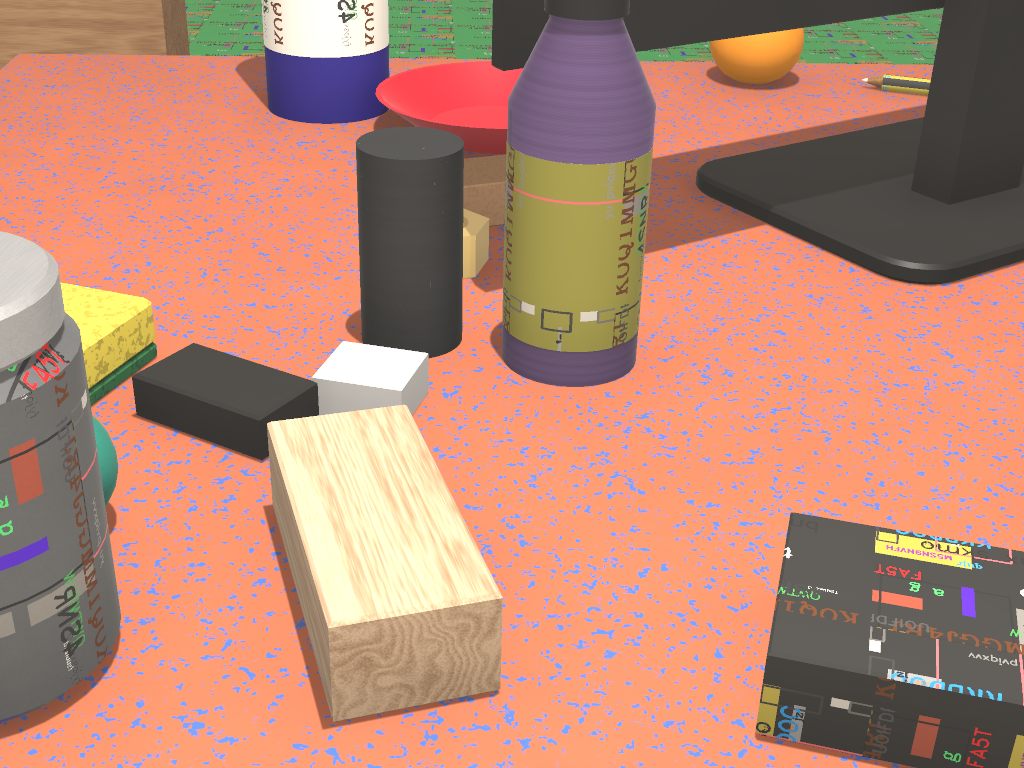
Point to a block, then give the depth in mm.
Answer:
(222, 397), 448 mm

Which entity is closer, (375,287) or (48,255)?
(48,255)

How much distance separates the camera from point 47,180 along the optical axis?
0.687 meters

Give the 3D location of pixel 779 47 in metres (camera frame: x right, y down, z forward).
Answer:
(0.176, -0.222, 0.859)

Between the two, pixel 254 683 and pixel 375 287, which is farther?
pixel 375 287

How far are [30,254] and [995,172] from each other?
20.31 inches

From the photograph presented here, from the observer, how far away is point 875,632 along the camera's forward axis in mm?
329

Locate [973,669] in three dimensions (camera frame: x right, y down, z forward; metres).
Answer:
(0.113, 0.070, 0.318)

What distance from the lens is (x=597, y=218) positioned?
46.7 cm

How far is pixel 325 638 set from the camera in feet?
1.073

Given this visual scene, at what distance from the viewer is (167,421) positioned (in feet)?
1.514

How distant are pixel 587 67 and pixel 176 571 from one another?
21.6cm

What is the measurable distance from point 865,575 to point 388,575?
0.420 feet

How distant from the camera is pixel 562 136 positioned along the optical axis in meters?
0.454

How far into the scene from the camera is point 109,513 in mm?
415

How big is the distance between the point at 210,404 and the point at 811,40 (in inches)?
147.40

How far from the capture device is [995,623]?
334 millimetres

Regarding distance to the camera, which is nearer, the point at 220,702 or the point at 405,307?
the point at 220,702
